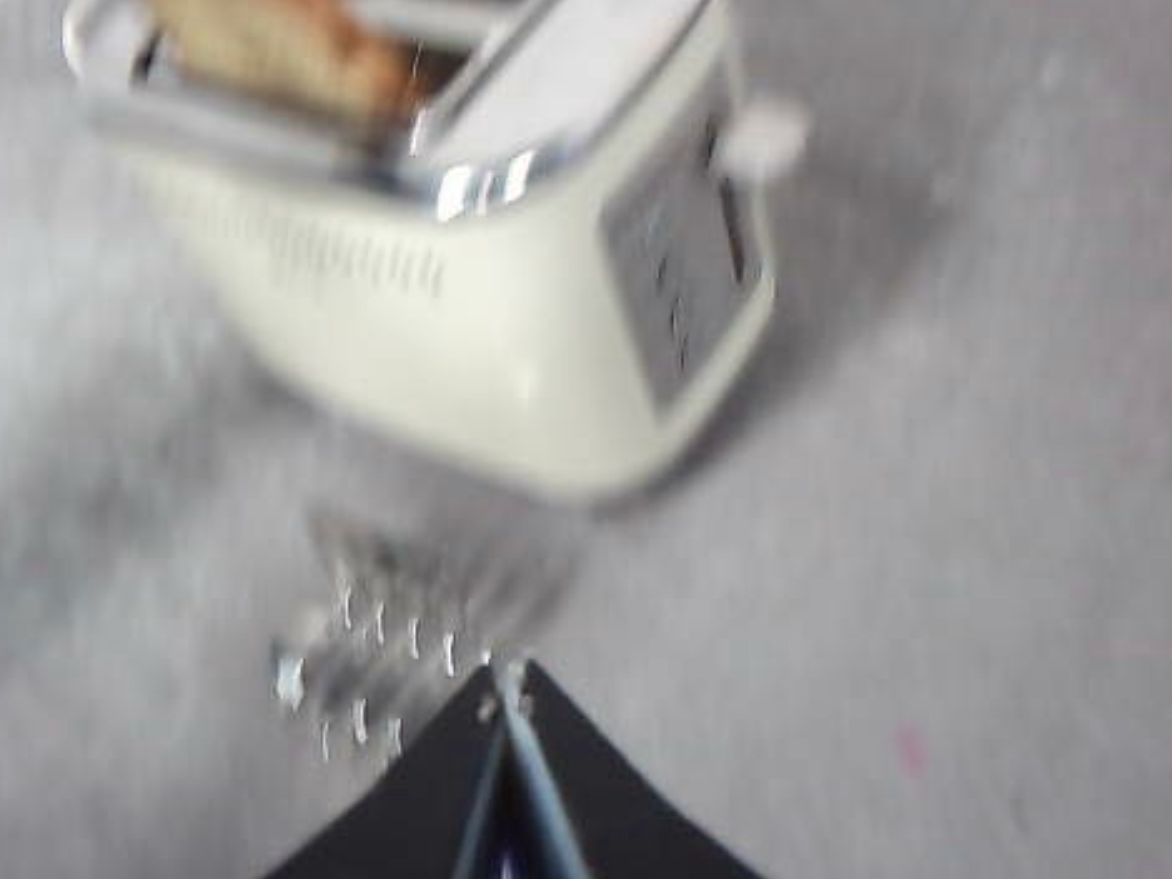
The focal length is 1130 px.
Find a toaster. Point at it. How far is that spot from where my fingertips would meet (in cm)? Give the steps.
Where the fingertips would meet: at (517, 745), depth ≈ 12.3 cm
Toaster: at (517, 281), depth ≈ 36.1 cm
Ahead = object depth - fingertip depth = 36.1 - 12.3 = 23.8 cm
Right of the fingertips ≈ 0.2 cm
Down from the fingertips ≈ -9.2 cm
Total distance = √(ahead² + right² + down²) = √(23.8² + 0.2² + (-9.2)²) = 25.5 cm
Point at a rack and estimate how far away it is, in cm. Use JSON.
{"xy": [414, 629], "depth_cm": 47.1}
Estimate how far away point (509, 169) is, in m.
0.338
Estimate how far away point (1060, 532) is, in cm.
40.8
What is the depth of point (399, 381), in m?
0.463
